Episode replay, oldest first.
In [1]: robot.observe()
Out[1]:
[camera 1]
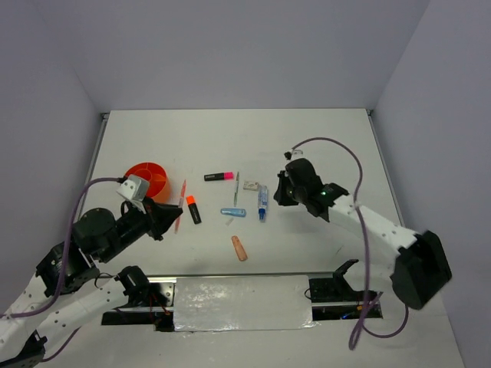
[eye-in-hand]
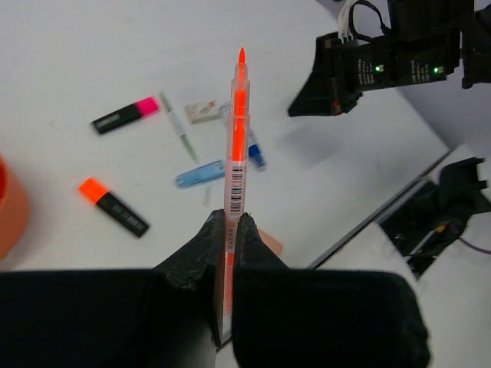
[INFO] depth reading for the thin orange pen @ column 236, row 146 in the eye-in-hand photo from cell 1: 12 cm
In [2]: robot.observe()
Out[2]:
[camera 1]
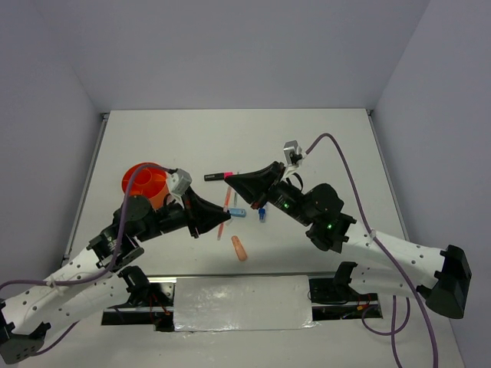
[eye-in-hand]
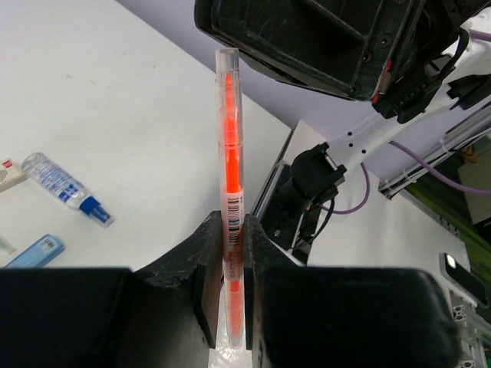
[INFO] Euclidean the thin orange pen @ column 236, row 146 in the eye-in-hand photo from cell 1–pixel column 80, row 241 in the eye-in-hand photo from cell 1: 34 cm
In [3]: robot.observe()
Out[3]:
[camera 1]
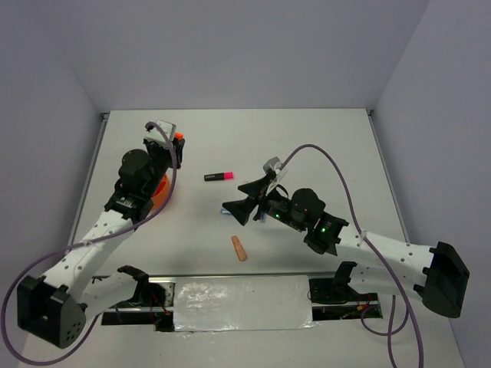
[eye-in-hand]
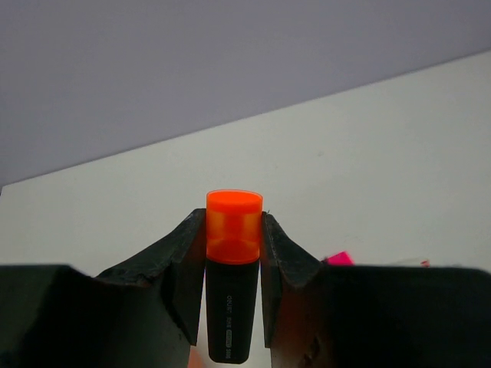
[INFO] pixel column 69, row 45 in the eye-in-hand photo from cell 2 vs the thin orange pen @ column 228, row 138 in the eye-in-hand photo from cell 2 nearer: the thin orange pen @ column 228, row 138 in the eye-in-hand photo from cell 2
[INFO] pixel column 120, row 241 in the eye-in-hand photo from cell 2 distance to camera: 41 cm
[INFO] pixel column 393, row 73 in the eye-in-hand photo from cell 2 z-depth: 15 cm
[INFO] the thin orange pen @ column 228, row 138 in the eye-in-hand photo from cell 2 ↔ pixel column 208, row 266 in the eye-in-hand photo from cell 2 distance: 5 cm
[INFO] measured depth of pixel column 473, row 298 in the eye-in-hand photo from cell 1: 55 cm
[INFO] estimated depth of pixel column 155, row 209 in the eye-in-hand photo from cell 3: 50 cm
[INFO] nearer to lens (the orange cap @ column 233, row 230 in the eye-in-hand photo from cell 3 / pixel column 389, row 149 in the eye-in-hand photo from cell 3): the orange cap @ column 233, row 230 in the eye-in-hand photo from cell 3
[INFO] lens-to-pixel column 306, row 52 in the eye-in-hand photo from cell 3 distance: 53 cm
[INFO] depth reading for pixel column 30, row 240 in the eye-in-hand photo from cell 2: 36 cm
